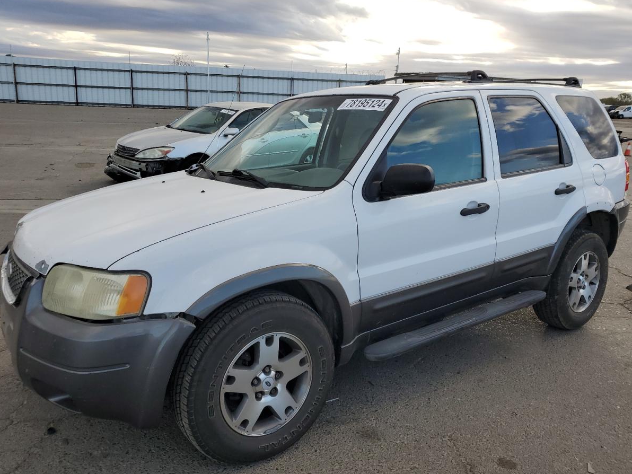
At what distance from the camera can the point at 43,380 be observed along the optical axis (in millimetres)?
2310

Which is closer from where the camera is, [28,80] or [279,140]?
[279,140]

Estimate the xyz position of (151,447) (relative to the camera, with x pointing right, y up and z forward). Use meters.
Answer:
(-0.83, -1.07, 2.74)

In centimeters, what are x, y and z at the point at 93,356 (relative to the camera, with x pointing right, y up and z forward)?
(-91, -49, 221)

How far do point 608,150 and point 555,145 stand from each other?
0.72 meters

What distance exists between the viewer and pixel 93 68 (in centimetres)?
3336

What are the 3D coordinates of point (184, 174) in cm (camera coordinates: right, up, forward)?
(-90, 43, 371)

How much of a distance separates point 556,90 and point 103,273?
3580mm

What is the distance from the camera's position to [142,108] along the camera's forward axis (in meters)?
32.1

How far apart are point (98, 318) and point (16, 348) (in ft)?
1.56

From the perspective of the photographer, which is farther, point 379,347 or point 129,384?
point 379,347

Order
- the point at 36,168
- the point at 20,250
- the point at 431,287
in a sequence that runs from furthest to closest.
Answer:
the point at 36,168 → the point at 431,287 → the point at 20,250

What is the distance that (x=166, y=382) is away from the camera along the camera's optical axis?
232cm

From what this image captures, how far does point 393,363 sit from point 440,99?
70.0 inches

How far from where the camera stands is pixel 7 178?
9919 millimetres

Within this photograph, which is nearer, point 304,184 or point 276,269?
point 276,269

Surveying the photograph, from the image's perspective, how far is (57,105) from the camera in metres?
30.9

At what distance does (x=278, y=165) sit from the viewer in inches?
135

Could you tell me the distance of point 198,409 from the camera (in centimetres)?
239

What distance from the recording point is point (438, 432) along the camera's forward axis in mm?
2943

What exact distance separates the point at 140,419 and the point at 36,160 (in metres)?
11.2

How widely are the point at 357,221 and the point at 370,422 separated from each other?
3.70 ft

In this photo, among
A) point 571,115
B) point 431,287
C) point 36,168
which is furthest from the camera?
point 36,168
